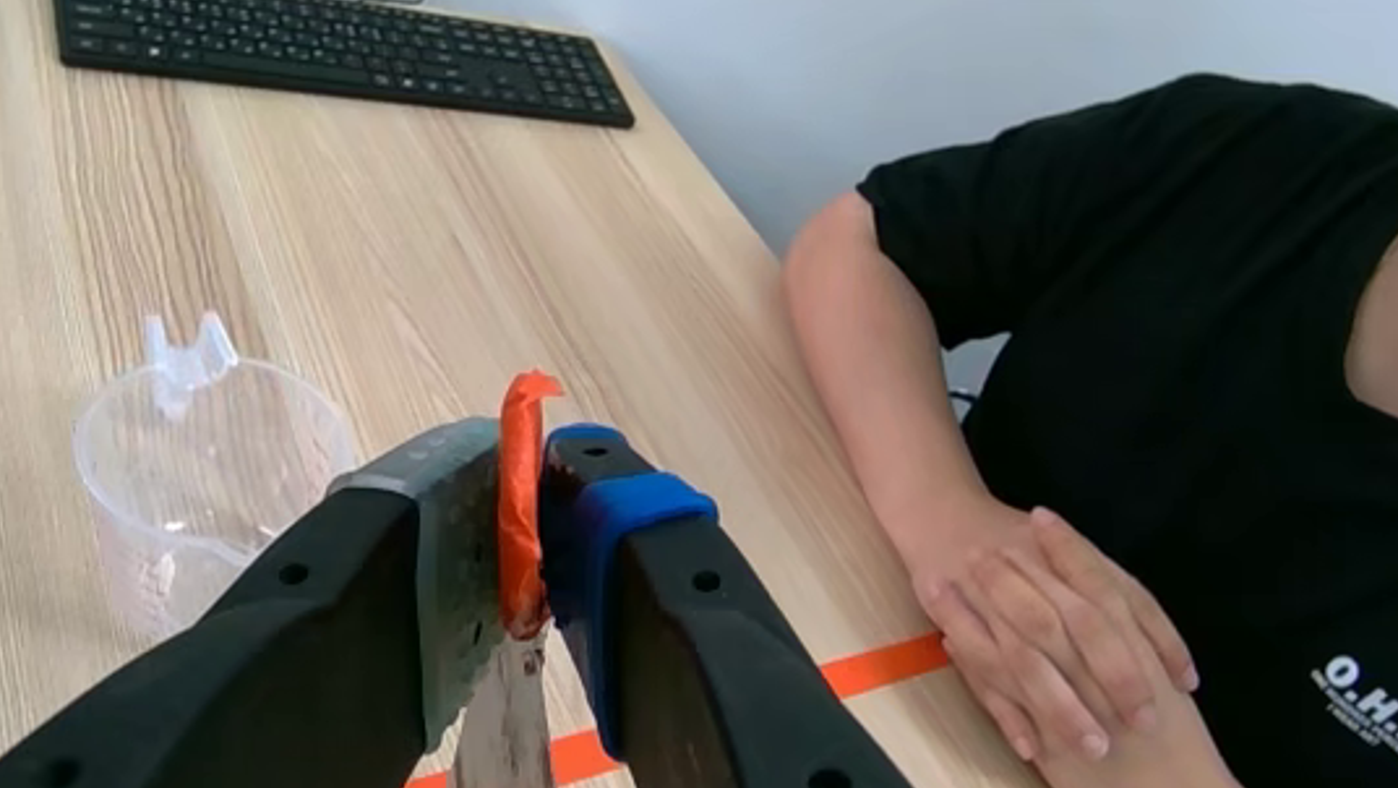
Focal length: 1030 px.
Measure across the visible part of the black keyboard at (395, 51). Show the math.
True size ~ 41.0 cm
Opposite edges: (55, 9), (611, 79)
Size in pixels = sqrt((611 - 55)**2 + (79 - 9)**2) = 560 px
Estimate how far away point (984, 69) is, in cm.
84.2
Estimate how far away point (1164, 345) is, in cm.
55.1
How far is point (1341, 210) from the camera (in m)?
0.503
